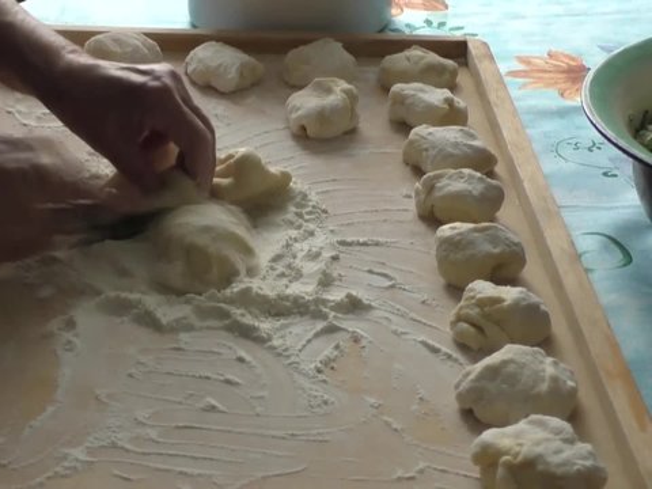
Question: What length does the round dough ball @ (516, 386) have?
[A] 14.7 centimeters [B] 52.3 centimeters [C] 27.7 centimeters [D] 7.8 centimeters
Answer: D

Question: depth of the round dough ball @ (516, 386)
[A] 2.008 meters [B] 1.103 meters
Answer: B

